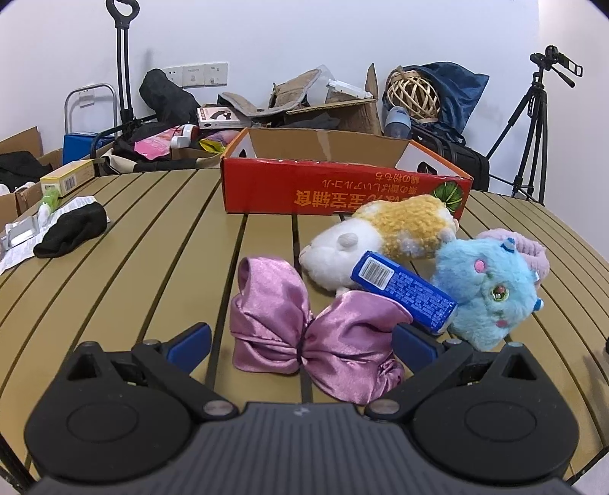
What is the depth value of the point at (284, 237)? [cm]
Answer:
roughly 30.8 cm
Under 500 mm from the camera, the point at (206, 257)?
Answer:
yes
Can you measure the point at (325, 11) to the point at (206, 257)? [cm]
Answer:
roughly 101.8 cm
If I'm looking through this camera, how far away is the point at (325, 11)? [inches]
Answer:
roughly 29.2 in
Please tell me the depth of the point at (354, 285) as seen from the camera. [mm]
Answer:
roughly 209 mm
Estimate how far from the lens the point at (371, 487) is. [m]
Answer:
roughly 0.036 m
